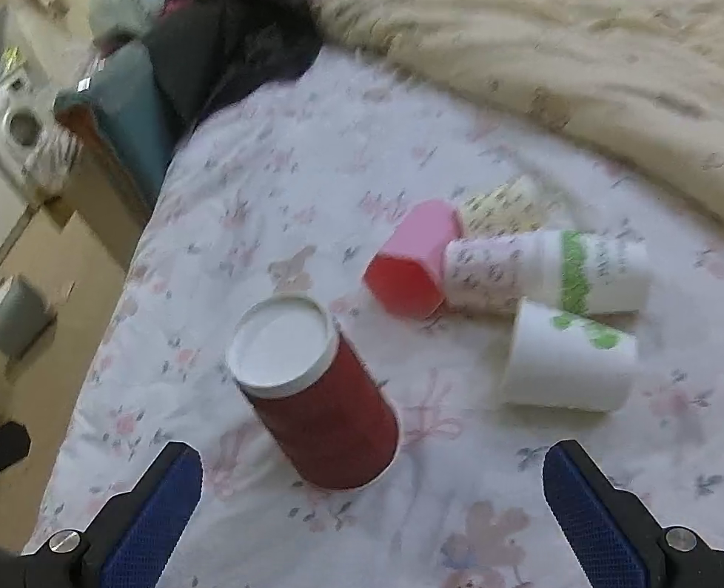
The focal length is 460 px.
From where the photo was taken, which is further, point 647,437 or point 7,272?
point 7,272

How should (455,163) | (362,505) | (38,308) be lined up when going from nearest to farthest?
(362,505) → (455,163) → (38,308)

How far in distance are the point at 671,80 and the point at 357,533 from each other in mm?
560

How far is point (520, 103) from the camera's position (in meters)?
0.501

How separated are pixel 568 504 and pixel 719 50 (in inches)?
28.78

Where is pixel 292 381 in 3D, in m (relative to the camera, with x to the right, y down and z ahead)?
(-0.033, 0.041, 0.211)

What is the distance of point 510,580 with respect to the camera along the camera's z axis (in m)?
0.217

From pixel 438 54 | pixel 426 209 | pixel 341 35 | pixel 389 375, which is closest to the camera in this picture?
pixel 389 375

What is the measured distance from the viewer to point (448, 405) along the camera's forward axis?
1.025 ft

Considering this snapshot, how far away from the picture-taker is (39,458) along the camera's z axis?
0.997 meters

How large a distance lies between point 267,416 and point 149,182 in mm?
529

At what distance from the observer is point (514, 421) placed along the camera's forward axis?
290 millimetres

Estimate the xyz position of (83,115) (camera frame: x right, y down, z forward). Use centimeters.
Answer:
(-38.3, -25.1, 50.9)

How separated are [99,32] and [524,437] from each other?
53.30 inches

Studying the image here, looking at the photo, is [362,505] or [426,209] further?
[426,209]

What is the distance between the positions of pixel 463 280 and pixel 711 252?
23.4cm

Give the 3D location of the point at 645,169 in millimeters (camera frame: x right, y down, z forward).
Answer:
(287, -131, 388)

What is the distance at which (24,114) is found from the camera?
2103 millimetres

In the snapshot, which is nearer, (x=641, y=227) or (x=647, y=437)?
(x=647, y=437)

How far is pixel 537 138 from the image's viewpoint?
0.487m

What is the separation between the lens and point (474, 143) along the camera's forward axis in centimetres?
52.2

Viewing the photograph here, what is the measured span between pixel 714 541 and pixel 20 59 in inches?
135.47

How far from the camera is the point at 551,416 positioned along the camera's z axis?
0.934ft
